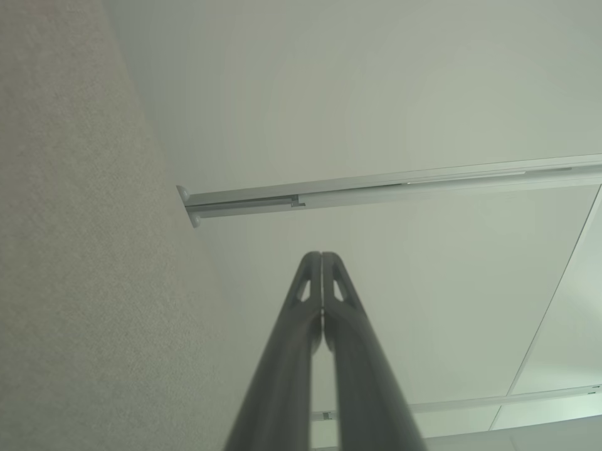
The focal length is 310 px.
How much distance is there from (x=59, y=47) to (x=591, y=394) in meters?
1.912

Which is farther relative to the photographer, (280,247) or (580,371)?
(580,371)

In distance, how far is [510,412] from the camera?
1.217 m

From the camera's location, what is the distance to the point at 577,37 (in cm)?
53.8

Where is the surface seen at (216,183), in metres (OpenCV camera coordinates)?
(-0.187, -0.095, 0.711)

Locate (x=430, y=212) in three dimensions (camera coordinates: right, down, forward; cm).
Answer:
(32.5, -3.3, 74.5)

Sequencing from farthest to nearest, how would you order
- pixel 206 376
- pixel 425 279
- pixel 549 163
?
pixel 425 279, pixel 549 163, pixel 206 376

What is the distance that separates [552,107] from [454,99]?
0.223 metres

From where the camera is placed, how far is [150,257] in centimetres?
29.5

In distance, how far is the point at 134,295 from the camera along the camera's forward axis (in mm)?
260

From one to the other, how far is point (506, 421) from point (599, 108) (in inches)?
53.46

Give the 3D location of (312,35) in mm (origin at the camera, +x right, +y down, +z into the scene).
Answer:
(22, -338, 553)

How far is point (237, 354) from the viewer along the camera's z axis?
53.0cm

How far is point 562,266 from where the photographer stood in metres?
0.818

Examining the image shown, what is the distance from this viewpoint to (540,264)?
81.6 centimetres

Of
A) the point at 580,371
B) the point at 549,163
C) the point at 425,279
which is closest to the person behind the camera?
the point at 549,163

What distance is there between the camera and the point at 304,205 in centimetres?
74.4

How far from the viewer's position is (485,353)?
3.349ft

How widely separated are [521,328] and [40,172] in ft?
4.062

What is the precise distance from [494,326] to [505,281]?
0.197m

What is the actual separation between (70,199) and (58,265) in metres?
0.045

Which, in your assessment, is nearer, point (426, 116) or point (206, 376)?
point (206, 376)

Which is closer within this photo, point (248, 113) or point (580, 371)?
point (248, 113)
